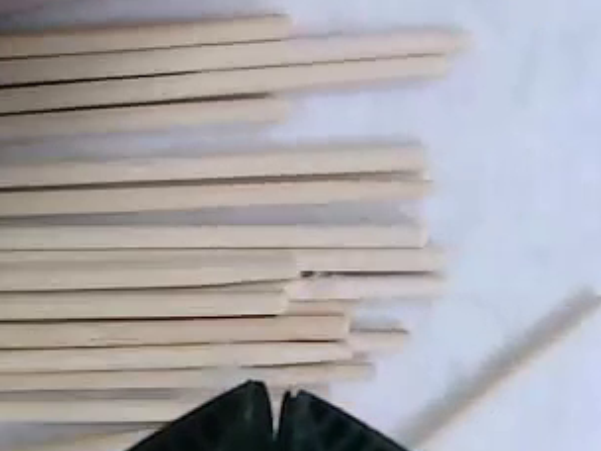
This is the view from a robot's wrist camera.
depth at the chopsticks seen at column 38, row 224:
228 millimeters
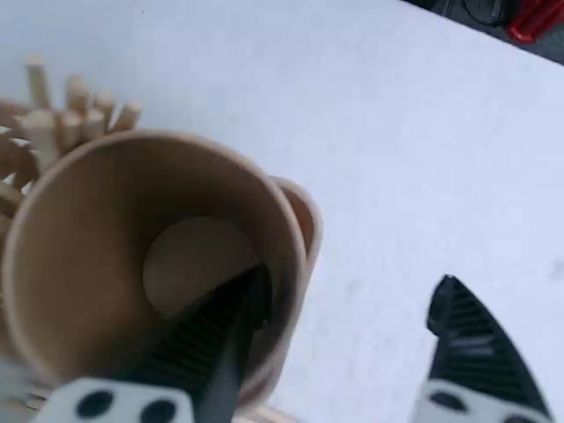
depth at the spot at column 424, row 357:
291 millimeters
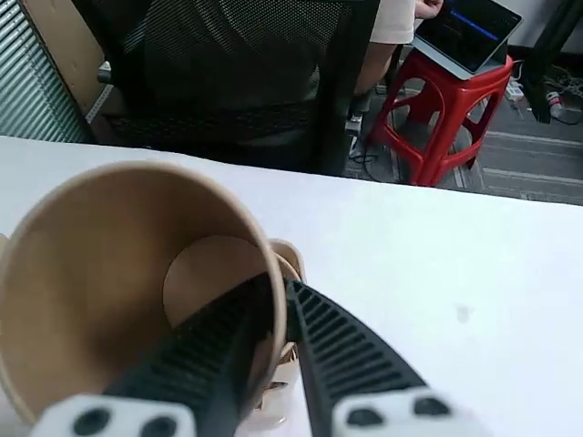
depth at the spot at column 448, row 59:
1176 millimeters
